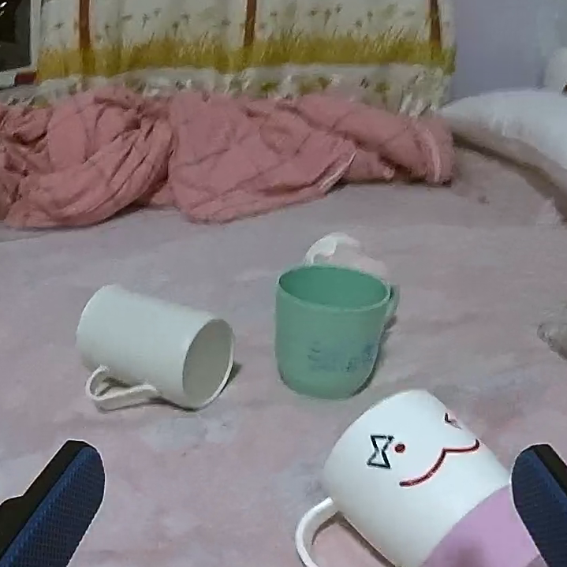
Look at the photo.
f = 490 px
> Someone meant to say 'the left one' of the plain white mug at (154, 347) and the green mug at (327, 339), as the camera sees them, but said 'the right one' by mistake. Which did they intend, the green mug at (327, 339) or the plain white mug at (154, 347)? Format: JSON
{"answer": "the plain white mug"}
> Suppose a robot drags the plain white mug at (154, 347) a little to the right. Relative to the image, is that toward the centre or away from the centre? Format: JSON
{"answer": "toward the centre"}
